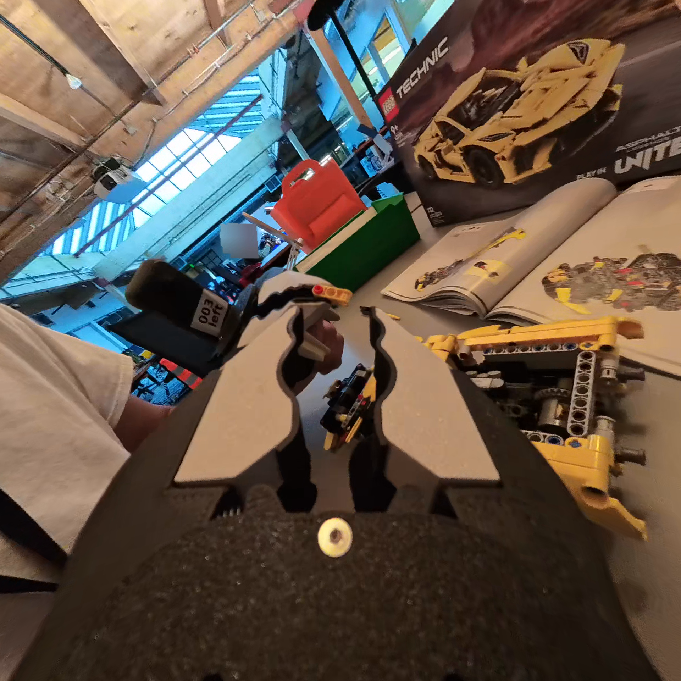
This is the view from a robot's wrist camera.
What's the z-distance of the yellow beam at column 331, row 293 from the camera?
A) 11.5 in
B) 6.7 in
B
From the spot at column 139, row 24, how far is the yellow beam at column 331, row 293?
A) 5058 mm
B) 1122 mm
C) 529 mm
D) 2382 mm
A
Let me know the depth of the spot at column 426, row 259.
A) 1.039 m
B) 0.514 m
B
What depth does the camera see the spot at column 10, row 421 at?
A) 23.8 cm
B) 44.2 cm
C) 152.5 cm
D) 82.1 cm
A
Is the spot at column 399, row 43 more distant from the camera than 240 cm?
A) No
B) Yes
B
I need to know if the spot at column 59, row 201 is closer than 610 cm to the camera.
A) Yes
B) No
A
